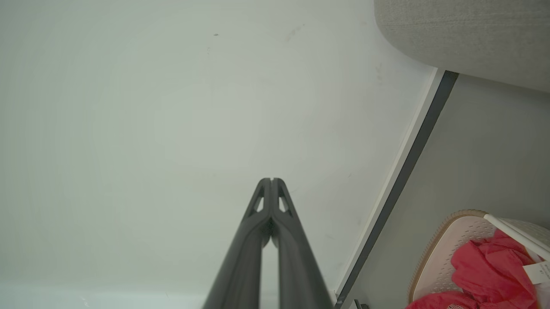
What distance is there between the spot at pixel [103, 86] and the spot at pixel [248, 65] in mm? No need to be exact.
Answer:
326
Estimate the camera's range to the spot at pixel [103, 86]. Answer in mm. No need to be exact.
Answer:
454
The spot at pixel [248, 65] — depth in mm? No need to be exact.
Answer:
462
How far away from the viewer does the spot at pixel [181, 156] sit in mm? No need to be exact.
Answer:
556
